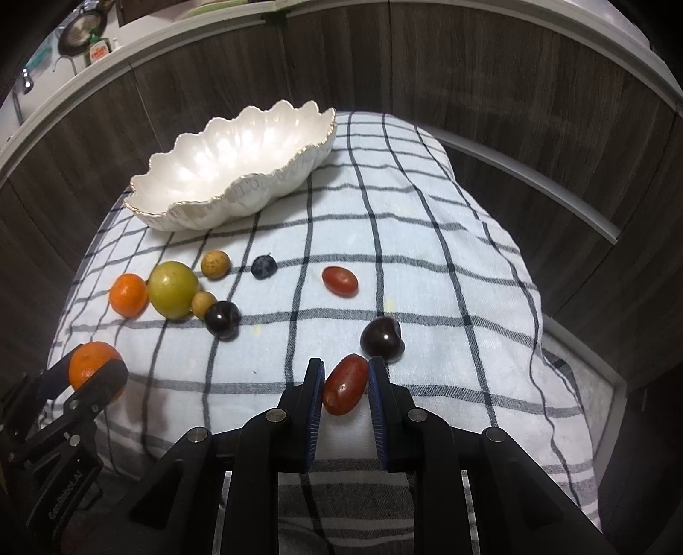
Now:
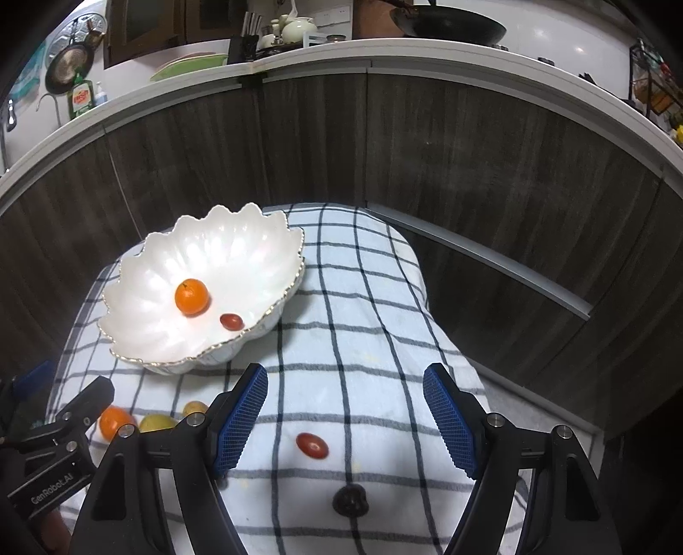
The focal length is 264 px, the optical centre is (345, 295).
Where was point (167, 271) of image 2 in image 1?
[195, 164]
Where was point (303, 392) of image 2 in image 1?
[332, 237]
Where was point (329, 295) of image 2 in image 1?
[359, 166]
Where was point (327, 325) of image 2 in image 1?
[357, 187]
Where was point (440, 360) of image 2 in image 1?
[472, 215]
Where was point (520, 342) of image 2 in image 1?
[548, 264]
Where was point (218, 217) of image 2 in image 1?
[249, 115]
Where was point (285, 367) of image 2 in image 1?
[314, 219]
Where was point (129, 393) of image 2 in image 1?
[147, 267]
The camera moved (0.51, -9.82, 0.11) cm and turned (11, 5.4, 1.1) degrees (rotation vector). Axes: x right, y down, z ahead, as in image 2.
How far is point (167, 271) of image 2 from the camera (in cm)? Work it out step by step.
Same point in image 1: (195, 164)
Lens distortion: too large to triangulate
Estimated depth ≈ 33.7 cm
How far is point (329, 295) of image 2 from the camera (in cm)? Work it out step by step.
Same point in image 1: (359, 166)
Lens distortion: too large to triangulate
Estimated depth ≈ 32.2 cm
